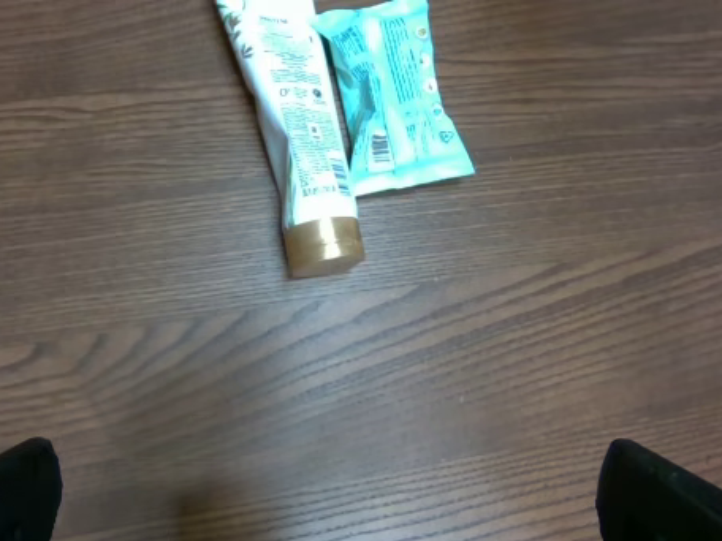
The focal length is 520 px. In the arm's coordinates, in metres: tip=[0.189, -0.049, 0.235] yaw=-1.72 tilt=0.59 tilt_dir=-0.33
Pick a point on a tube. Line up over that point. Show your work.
Tube: at (274, 38)
Where the gripper would land: (273, 380)
Error right in the image ≈ -0.006 m
Error up in the image ≈ 0.219 m
Image right, in the arm's axes = (cos(yaw), sin(yaw)) = (cos(-1.72), sin(-1.72)) = (-0.149, -0.989)
Image up, in the arm's axes = (-sin(yaw), cos(yaw)) = (0.989, -0.149)
Move = error right × image right + error up × image up = -0.006 × (-0.149, -0.989) + 0.219 × (0.989, -0.149) = (0.217, -0.027) m
New position = tip + move = (0.189, -0.049) + (0.217, -0.027) = (0.406, -0.076) m
Distance to move = √(0.217² + (-0.027)²) = 0.219 m
Already lined up (within 0.02 m)? 0.219 ≥ 0.02, so no
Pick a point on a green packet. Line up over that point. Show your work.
Green packet: at (410, 152)
Where the gripper would land: (273, 380)
Error right in the image ≈ 0.085 m
Error up in the image ≈ 0.151 m
Image right, in the arm's axes = (cos(yaw), sin(yaw)) = (cos(-1.72), sin(-1.72)) = (-0.149, -0.989)
Image up, in the arm's axes = (-sin(yaw), cos(yaw)) = (0.989, -0.149)
Move = error right × image right + error up × image up = 0.085 × (-0.149, -0.989) + 0.151 × (0.989, -0.149) = (0.137, -0.107) m
New position = tip + move = (0.189, -0.049) + (0.137, -0.107) = (0.326, -0.156) m
Distance to move = √(0.137² + (-0.107)²) = 0.174 m
Already lined up (within 0.02 m)? 0.174 ≥ 0.02, so no
